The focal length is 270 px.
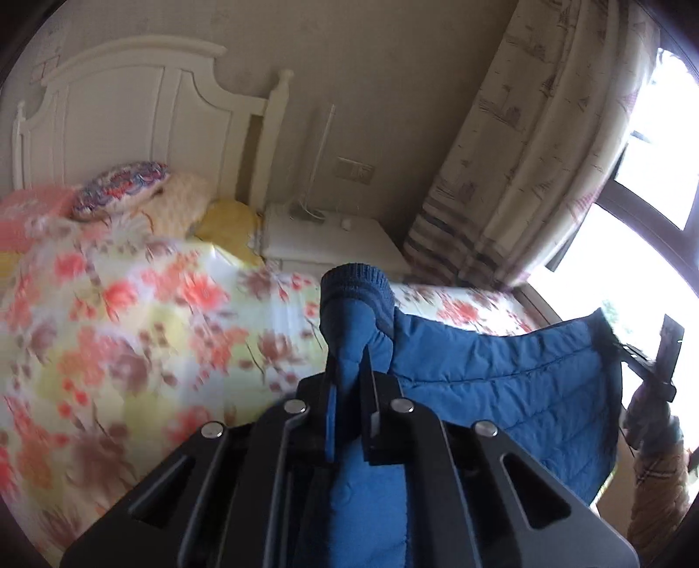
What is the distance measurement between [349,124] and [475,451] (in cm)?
112.4

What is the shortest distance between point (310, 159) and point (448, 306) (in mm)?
797

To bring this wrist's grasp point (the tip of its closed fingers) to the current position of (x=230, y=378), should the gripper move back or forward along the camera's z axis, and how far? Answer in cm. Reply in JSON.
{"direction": "forward", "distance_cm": 15.0}

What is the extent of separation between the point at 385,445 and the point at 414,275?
99.3cm

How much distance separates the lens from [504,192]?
754 millimetres

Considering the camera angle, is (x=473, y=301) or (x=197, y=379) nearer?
(x=197, y=379)

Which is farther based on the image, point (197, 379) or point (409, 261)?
point (409, 261)

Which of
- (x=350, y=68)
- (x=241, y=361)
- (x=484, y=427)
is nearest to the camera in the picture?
(x=484, y=427)

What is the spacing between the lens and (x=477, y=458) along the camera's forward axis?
5.5cm

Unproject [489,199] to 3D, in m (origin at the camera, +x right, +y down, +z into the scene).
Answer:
(0.506, -0.311, 0.831)

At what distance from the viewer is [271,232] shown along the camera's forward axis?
0.872 m

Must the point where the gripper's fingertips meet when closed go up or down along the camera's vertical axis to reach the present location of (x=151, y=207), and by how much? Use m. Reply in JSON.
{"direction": "up", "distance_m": 0.267}

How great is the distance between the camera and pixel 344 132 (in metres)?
0.957

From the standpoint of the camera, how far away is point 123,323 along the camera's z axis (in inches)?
8.89

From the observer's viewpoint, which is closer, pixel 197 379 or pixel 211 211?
pixel 197 379

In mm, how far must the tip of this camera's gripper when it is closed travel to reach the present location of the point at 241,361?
224

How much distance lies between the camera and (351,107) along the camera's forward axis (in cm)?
89.5

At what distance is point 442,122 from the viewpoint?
1.002 meters

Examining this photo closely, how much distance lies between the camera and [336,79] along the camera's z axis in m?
0.807

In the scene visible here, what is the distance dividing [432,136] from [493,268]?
0.681 m

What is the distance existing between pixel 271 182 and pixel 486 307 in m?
0.901

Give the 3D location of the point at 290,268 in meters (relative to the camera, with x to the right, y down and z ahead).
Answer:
(-0.175, -0.058, 0.806)

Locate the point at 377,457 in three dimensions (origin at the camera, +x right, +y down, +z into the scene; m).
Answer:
(0.008, 0.048, 0.065)

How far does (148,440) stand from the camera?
169mm

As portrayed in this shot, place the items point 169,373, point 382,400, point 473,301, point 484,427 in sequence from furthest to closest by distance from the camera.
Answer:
point 473,301, point 169,373, point 382,400, point 484,427

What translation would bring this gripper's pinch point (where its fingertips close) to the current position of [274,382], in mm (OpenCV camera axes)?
(-87, 78, 168)
